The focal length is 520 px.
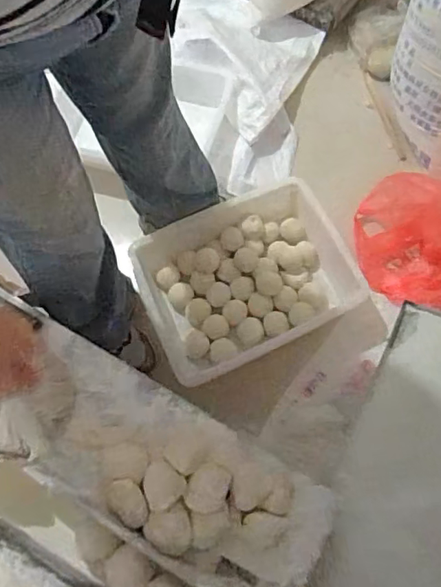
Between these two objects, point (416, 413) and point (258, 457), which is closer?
point (258, 457)

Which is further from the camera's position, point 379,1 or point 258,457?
point 379,1

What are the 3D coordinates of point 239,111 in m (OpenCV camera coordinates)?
(0.047, -0.457, 1.239)

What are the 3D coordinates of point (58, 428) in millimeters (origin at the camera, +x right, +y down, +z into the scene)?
(-210, 170, 753)

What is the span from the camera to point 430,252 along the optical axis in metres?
1.15

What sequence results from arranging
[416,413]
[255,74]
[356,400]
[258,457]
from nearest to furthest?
[258,457], [416,413], [356,400], [255,74]

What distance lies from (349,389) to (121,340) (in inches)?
18.75

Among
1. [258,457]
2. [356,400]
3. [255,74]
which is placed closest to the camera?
[258,457]

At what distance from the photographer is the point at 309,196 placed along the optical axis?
1.12 m

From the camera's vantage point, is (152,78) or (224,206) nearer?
(152,78)

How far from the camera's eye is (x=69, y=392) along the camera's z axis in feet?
2.53

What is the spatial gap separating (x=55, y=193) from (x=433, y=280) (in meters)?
0.83

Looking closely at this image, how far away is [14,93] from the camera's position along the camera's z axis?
19.54 inches

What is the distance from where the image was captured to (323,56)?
4.477 ft

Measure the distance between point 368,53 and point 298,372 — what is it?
86.0 centimetres

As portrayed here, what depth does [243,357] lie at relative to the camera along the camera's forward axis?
3.666ft

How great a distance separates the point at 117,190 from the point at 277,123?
0.42 m

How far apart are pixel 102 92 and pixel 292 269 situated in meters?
0.59

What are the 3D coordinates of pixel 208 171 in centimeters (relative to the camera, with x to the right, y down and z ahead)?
(-2.3, -26.8, 109.9)

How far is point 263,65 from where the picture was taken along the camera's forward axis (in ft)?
4.11

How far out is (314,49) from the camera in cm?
132.7

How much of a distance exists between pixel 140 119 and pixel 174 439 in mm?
455

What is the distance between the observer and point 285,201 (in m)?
1.16
